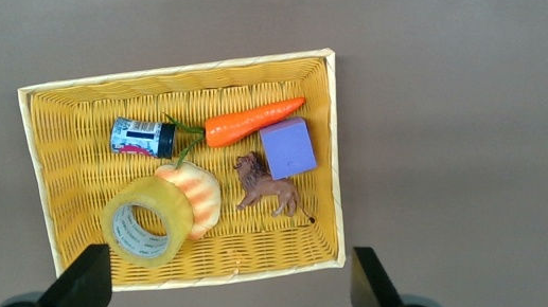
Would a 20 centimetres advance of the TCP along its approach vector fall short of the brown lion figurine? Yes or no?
Yes
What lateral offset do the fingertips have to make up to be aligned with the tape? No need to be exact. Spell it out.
Left: fourteen centimetres
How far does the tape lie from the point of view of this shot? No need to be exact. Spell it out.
Fifty-five centimetres
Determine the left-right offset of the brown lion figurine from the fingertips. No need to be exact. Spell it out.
Right: one centimetre
